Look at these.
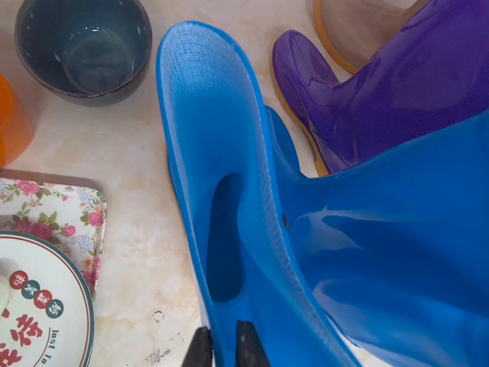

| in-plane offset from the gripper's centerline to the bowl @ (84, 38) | 171 millimetres to the left and 90 millimetres up. |
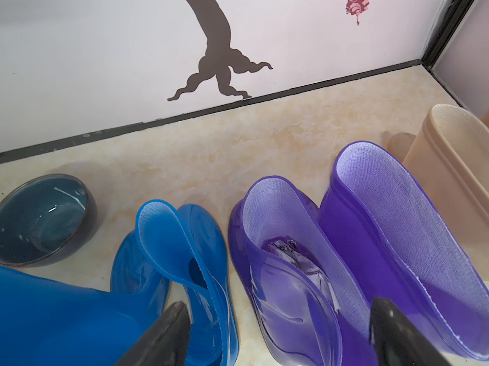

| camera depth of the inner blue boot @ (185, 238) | 184 millimetres. |
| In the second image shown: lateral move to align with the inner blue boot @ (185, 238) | 66 millimetres to the left. |
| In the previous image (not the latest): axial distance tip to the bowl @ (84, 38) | 326 millimetres. |
